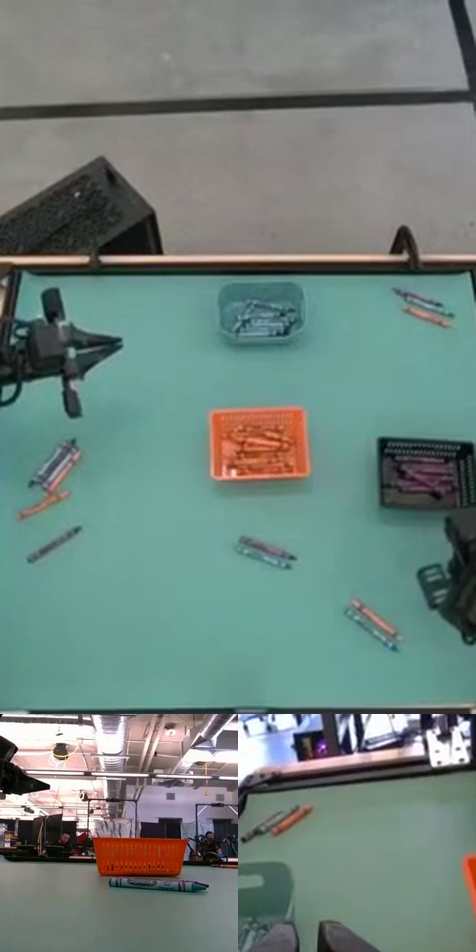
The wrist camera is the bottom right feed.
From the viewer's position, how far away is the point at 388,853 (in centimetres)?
54.8

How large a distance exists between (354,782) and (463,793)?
17.1cm

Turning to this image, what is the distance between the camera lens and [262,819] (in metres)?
0.674

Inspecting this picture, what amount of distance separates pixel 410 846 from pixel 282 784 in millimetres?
297

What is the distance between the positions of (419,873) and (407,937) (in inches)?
4.08

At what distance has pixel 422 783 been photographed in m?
0.733

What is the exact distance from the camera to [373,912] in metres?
0.452

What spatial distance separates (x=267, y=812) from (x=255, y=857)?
128 mm

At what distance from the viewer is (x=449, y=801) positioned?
0.661m

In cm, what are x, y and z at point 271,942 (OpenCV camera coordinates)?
(-1.6, 2.1, 9.1)

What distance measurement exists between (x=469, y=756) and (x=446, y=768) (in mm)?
35

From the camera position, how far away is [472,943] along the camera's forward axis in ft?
1.314

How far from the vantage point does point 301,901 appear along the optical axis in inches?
18.92

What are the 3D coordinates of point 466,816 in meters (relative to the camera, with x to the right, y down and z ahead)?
(0.125, -0.019, 0.612)

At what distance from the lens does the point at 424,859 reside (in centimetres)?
52.8

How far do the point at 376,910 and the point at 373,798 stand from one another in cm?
27.6

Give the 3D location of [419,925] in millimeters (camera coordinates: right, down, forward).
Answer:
(51, 80, 427)

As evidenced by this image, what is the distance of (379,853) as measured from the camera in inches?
21.66

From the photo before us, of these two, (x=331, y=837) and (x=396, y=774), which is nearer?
(x=331, y=837)

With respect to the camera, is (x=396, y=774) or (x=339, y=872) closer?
(x=339, y=872)
